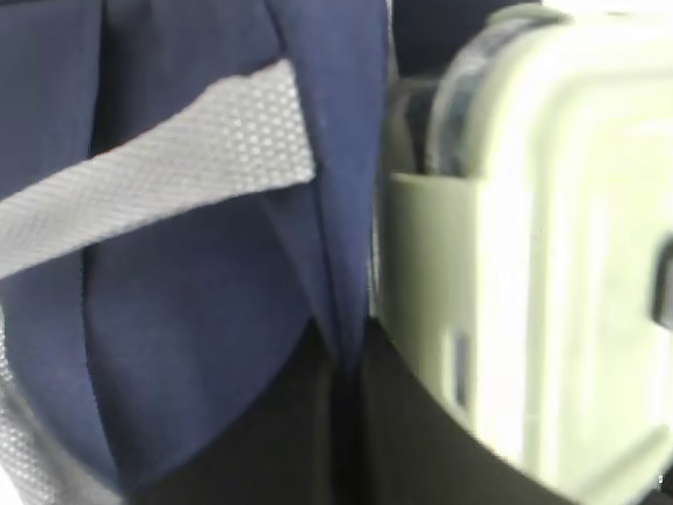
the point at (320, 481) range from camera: 6 centimeters.
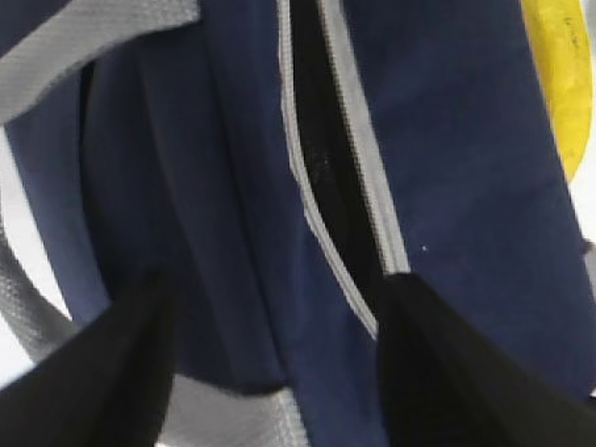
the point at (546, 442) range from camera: 7 centimeters.
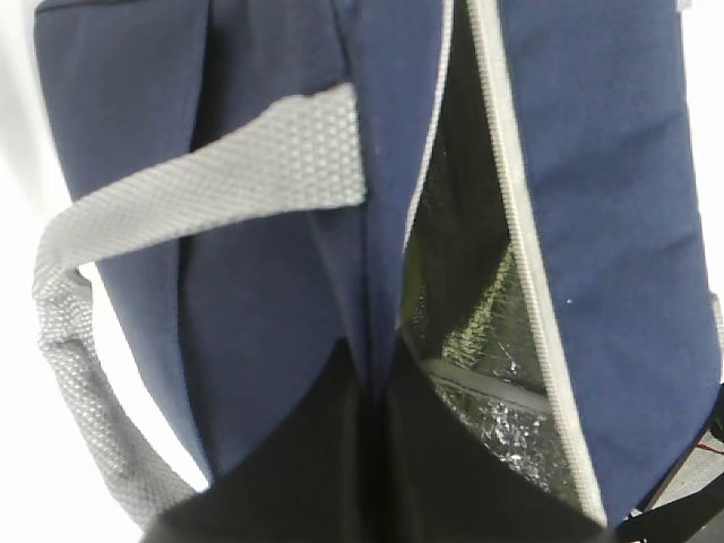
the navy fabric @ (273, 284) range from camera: 15 centimeters.
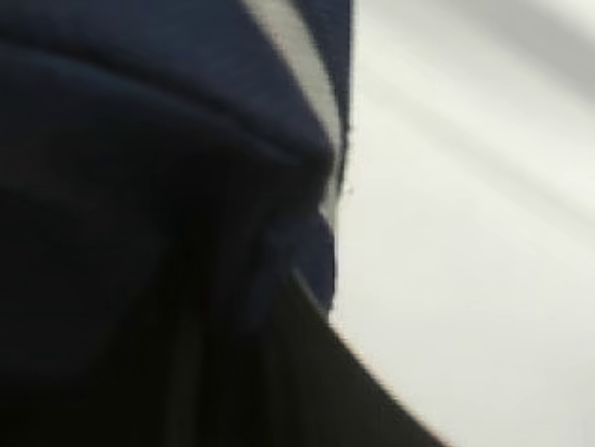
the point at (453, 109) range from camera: 40 centimeters.
